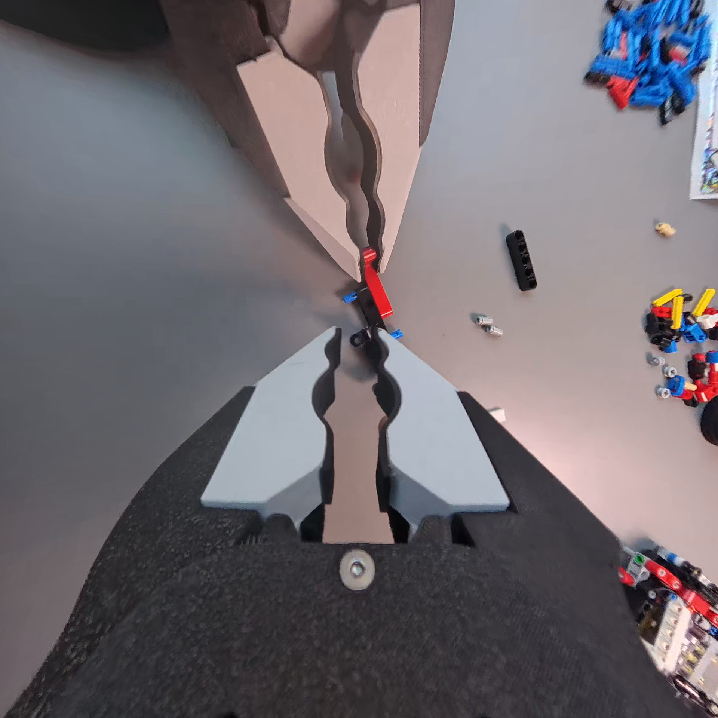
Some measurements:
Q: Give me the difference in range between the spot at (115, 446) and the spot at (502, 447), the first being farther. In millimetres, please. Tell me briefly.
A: Roughly 89 mm farther from the camera.
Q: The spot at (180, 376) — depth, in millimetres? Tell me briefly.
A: Maybe 169 mm.
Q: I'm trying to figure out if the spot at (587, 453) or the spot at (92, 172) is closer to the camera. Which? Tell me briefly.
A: The spot at (92, 172), by the look of it.
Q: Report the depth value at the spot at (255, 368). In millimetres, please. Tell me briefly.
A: 176 mm.
